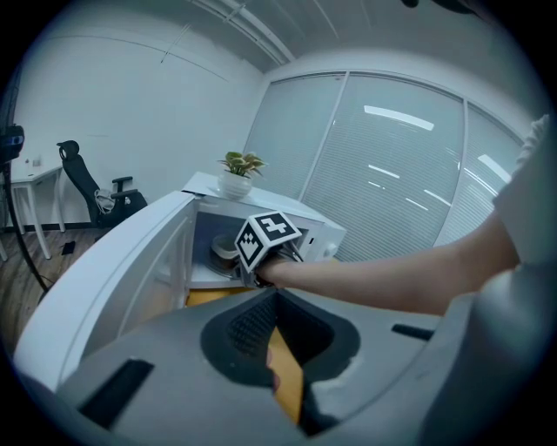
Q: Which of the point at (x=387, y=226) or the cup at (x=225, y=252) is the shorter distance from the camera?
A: the cup at (x=225, y=252)
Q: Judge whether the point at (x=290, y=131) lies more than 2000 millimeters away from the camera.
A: nope
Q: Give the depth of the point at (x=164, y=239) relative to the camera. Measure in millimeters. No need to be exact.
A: 97 millimeters
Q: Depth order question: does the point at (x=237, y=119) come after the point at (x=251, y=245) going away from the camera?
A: yep
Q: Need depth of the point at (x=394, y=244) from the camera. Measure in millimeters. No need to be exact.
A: 727 millimeters
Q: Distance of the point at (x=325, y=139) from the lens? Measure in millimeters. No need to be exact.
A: 1005 millimeters
